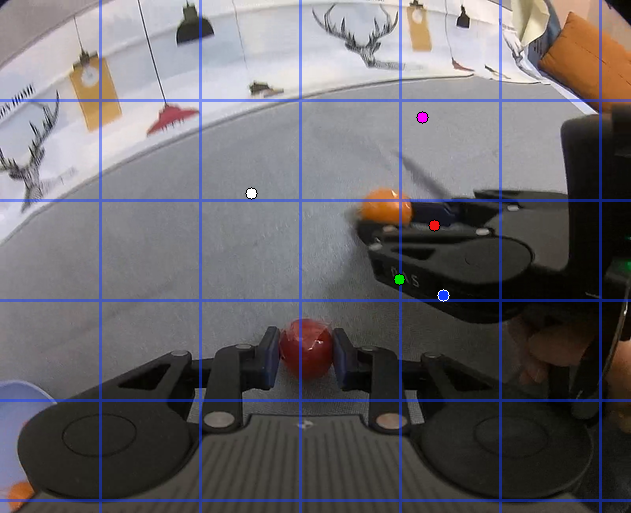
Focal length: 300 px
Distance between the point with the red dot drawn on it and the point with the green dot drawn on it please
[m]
0.090 m

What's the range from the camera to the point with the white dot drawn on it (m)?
0.252 m

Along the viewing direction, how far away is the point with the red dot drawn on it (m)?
0.203 m

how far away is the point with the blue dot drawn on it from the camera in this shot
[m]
0.112 m

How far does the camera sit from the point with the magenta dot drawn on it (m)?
0.328 m

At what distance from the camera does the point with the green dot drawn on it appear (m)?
0.137 m

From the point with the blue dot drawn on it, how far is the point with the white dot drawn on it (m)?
0.191 m

